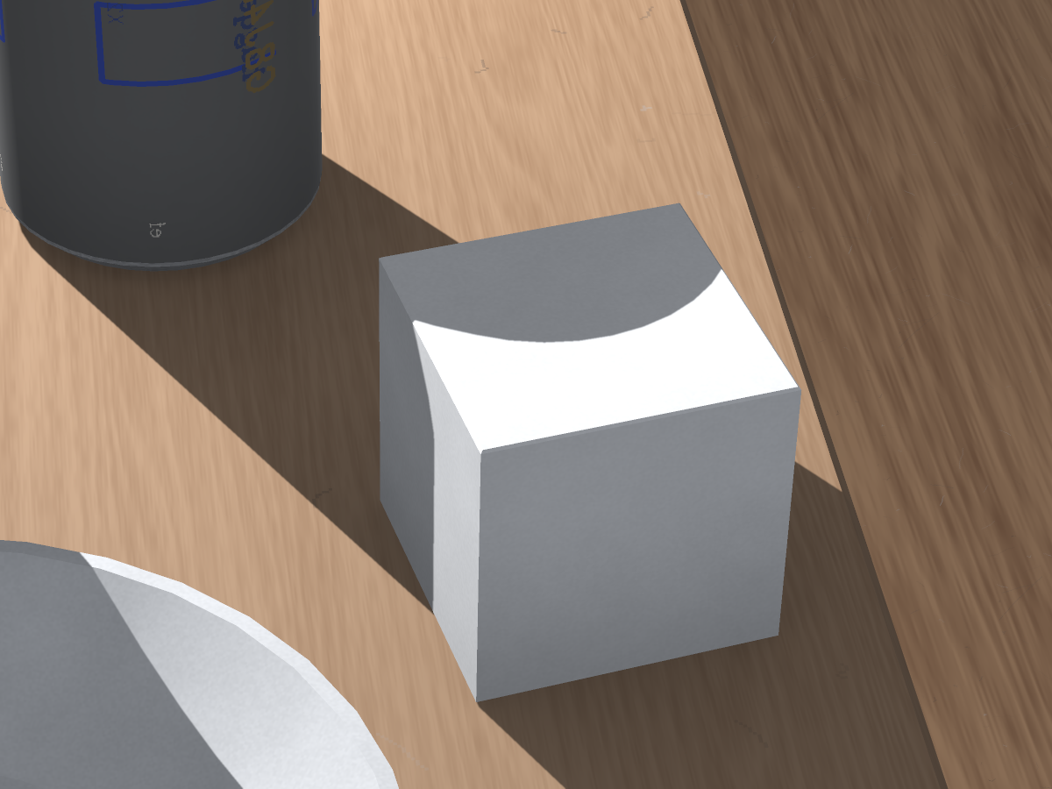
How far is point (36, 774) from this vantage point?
1.823 feet

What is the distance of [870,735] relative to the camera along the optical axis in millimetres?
574

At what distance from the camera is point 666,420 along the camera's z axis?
1.812 ft

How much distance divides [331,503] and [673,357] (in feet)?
0.283

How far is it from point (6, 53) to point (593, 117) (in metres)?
0.134

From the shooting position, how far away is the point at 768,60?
2.484 meters

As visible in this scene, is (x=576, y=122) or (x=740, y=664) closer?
(x=740, y=664)

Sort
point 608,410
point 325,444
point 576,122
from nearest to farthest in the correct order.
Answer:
point 608,410 < point 325,444 < point 576,122

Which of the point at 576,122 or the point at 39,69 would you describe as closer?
the point at 39,69

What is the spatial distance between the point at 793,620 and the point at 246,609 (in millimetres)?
97

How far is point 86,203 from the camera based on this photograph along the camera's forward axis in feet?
2.169

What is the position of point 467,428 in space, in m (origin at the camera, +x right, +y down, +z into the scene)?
(-0.010, 0.006, 0.548)

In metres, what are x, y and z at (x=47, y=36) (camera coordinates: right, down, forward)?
(-0.091, -0.068, 0.640)

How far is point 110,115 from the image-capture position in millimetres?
646

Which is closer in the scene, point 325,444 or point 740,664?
point 740,664

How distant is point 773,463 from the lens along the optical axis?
56.7 centimetres

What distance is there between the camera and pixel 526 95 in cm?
72.7

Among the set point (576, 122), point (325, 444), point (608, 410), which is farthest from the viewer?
point (576, 122)

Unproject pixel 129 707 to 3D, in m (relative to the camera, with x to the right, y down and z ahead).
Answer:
(-0.066, 0.052, 0.558)

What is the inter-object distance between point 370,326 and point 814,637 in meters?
0.120

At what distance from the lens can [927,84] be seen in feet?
8.083

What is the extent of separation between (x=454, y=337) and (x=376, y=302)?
0.336ft

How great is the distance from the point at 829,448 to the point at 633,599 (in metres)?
0.076
